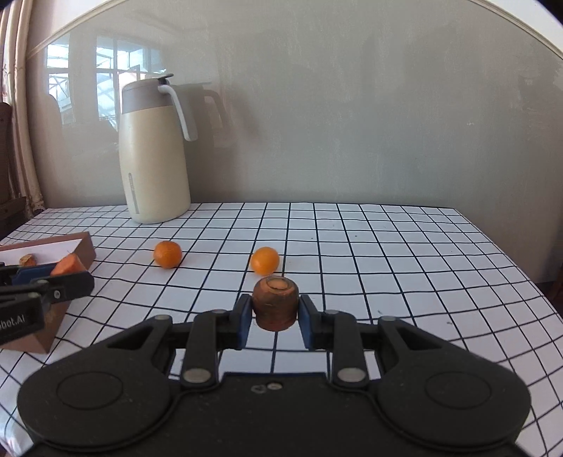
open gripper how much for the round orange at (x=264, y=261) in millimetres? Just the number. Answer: 35
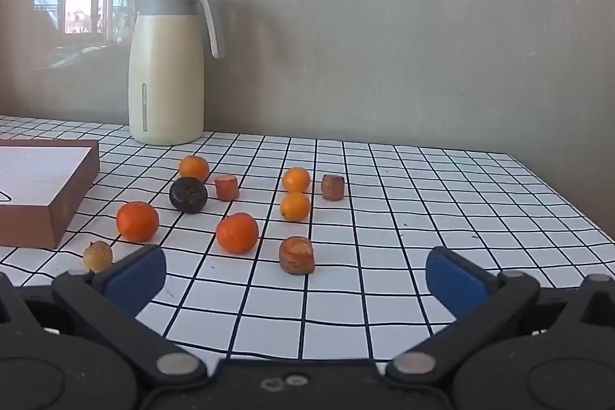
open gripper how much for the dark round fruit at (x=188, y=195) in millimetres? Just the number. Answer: 43
